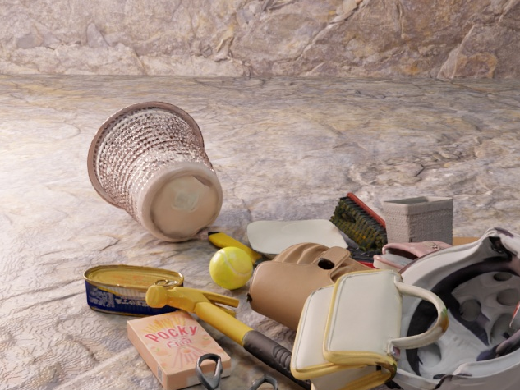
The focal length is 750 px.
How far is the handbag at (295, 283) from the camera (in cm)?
103.4
